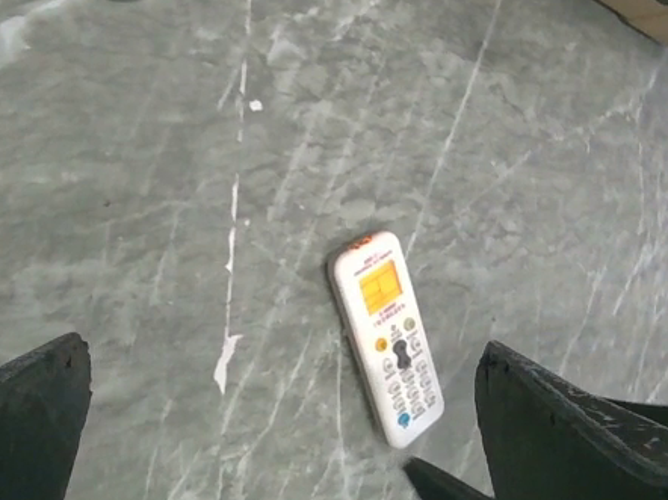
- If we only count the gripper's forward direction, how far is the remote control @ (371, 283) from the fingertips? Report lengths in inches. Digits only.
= 5.9
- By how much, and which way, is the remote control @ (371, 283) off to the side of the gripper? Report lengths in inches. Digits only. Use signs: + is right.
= 1.6
